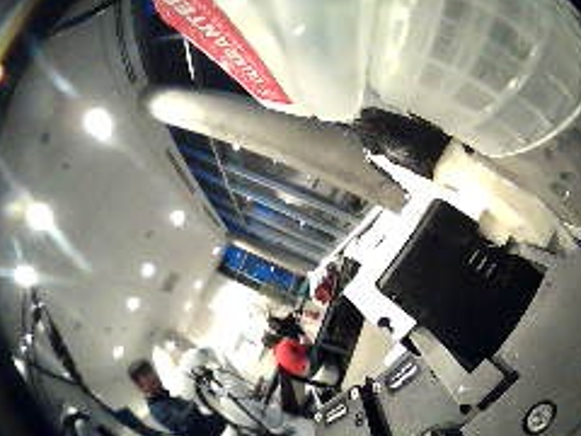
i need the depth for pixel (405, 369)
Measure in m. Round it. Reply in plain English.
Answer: Looking through the camera, pixel (405, 369) is about 0.3 meters away.
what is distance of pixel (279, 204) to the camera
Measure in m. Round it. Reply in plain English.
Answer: Along the camera's viewing axis, pixel (279, 204) is 4.5 meters out.
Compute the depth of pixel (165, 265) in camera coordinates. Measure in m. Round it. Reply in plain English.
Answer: Pixel (165, 265) appears at a camera distance of 4.2 meters.
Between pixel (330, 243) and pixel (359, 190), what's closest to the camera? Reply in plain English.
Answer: The nearer to the camera, of pixel (330, 243) and pixel (359, 190), is pixel (359, 190).
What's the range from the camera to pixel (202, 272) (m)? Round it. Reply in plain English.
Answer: The z-distance from the camera to pixel (202, 272) is 5.9 meters.
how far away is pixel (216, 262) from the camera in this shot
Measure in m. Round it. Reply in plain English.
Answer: Pixel (216, 262) appears at a camera distance of 6.7 meters.
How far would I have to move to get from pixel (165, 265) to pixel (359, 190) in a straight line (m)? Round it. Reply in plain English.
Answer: As the crow flies, pixel (165, 265) to pixel (359, 190) is 4.8 meters.
